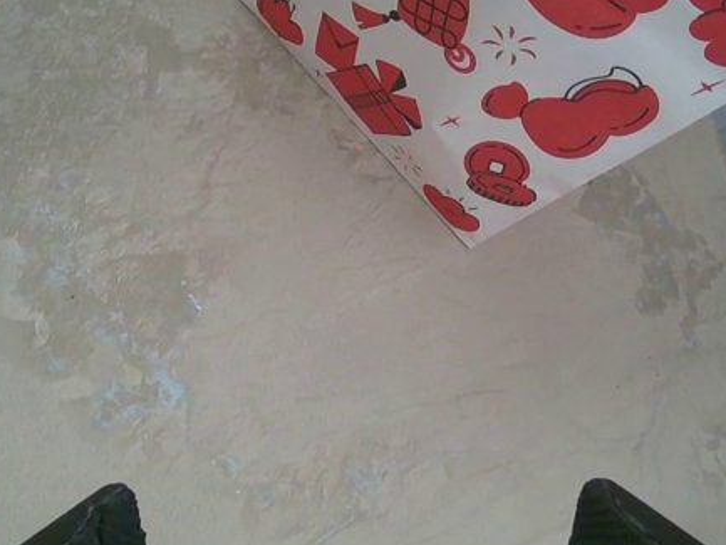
In the actual world, point [425, 498] is how far from point [705, 455]? Say it as you would aloud.
Answer:
twenty-six centimetres
In the actual world, point [368, 158] is how far from point [9, 404]? Say it as you would aloud.
Answer:
twenty-four centimetres
In the actual world, point [674, 431] is how far from point [700, 230]? Say it as you would aloud.
Answer:
nineteen centimetres
Compare point [368, 158] with point [674, 431]: which one is closer to the camera?
Answer:
point [368, 158]
How far is point [705, 455] from me, looking through this camera? Say it as you would aloud.
Answer:
forty-eight centimetres
Which is the far one, point [700, 230] or point [9, 404]?
Answer:
point [700, 230]
